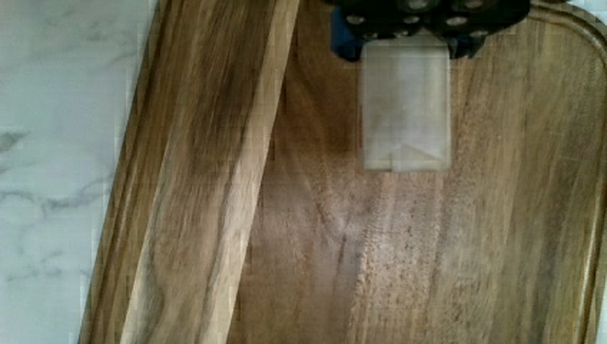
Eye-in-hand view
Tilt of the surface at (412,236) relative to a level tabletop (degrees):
3
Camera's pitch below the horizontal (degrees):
86
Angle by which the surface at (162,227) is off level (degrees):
1
